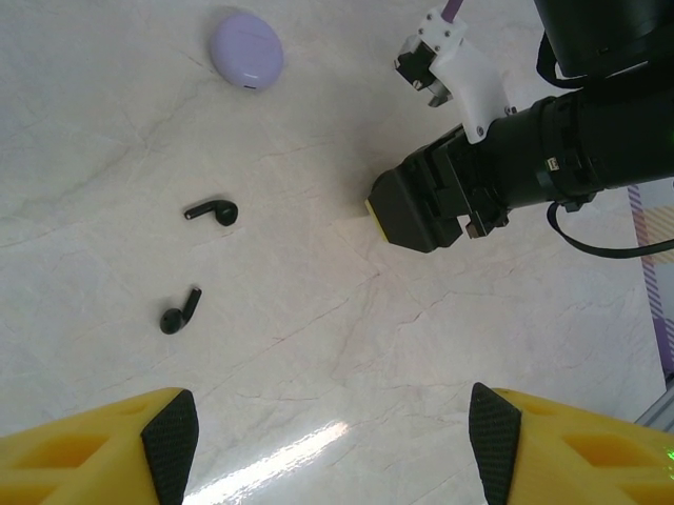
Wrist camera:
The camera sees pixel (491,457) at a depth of 3.2 in.
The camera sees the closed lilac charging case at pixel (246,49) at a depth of 10.6 in.
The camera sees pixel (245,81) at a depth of 10.7 in.
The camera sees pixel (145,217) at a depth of 9.6 in.
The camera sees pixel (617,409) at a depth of 20.3 in.
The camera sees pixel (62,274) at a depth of 8.7 in.
